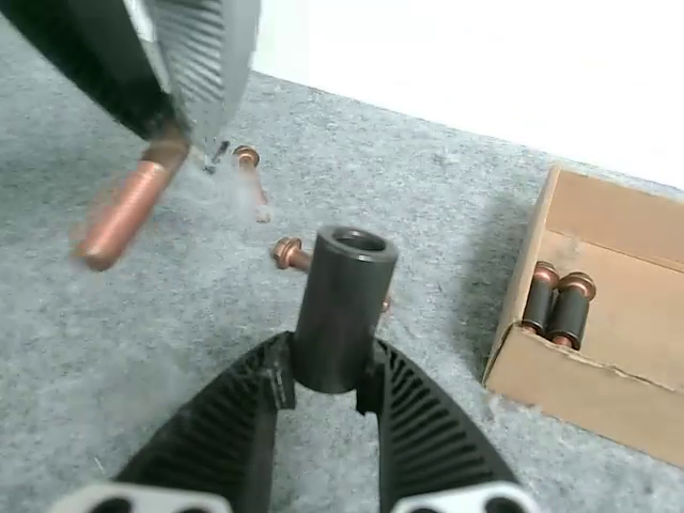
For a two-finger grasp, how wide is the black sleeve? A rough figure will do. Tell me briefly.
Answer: Close to 18 millimetres.
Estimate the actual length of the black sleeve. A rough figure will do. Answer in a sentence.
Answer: I make the black sleeve about 40 millimetres.
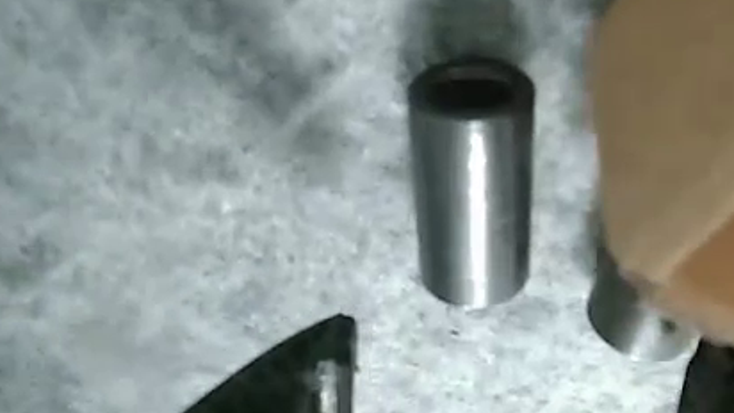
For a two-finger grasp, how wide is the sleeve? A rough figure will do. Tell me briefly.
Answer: Close to 18 millimetres.
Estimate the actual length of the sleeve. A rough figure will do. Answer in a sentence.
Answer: I make the sleeve about 40 millimetres.
